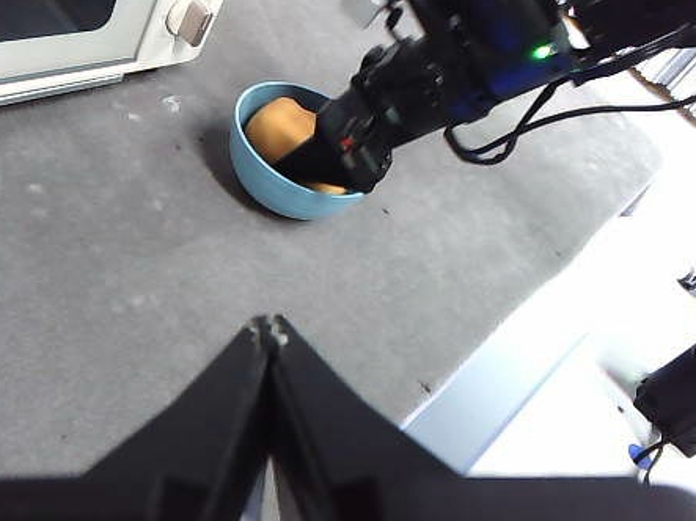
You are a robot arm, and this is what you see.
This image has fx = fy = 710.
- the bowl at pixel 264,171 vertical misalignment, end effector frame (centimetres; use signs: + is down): 9
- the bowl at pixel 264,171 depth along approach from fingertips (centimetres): 36
